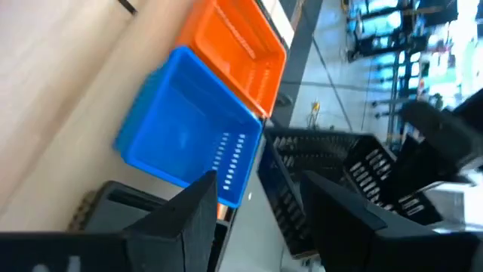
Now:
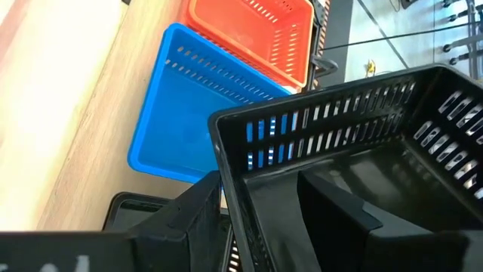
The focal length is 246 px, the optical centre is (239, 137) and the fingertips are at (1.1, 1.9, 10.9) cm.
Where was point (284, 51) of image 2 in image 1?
[257, 84]
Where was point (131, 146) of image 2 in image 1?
[127, 141]
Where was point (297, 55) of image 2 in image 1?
[267, 90]
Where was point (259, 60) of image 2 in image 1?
[241, 90]
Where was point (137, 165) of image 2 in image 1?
[131, 160]
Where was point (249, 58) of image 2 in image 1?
[234, 87]
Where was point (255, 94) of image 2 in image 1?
[231, 117]
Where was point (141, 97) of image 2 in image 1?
[133, 95]
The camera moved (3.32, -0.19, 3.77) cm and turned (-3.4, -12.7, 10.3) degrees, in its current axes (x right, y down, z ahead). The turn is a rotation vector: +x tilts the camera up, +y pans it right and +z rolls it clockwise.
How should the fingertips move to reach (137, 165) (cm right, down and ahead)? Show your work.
In image 1: (131, 160)
Lens distortion: small
Corrected for the turn = (131, 160) rotated by (3.4, 12.7, -10.3) degrees = (195, 157)
Parallax in x = 195 - 137 = 58 px
Pixels from centre = 195 - 239 = -44 px
Depth = (focal length * move right - pixels from centre * move ahead) / parallax = (246 * 3.32 - (-44) * 3.77) / 58 = (816.72 - (-165.88)) / 58 = 982.6 / 58 = 16.9 cm
Right of the camera = (x - centre x) * depth / focal length = (137 - 239) * 16.9 / 246 = -7.0 cm
Down from the camera = (y - centre y) * depth / focal length = (165 - 137) * 16.9 / 246 = 1.9 cm
From the fingertips = (right, down, depth) - fingertips = (-7.0, 1.9, 16.9) - (1.1, 1.9, 10.9) = (-8.1, 0.0, 6.0) cm
Between the fingers? no
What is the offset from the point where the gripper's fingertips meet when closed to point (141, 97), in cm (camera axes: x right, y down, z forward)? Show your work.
In image 1: (133, 95)
Lens distortion: small
Corrected for the turn = (133, 95) rotated by (3.4, 12.7, -10.3) degrees = (185, 97)
Parallax in x = 185 - 141 = 44 px
Pixels from centre = 185 - 239 = -54 px
Depth = (focal length * move right - pixels from centre * move ahead) / parallax = (246 * 3.32 - (-54) * 3.77) / 44 = (816.72 - (-203.58)) / 44 = 1020.3 / 44 = 23.2 cm
Right of the camera = (x - centre x) * depth / focal length = (141 - 239) * 23.2 / 246 = -9.2 cm
Down from the camera = (y - centre y) * depth / focal length = (97 - 137) * 23.2 / 246 = -3.8 cm
From the fingertips = (right, down, depth) - fingertips = (-9.2, -3.8, 23.2) - (1.1, 1.9, 10.9) = (-10.3, -5.7, 12.3) cm
Between the fingers? no
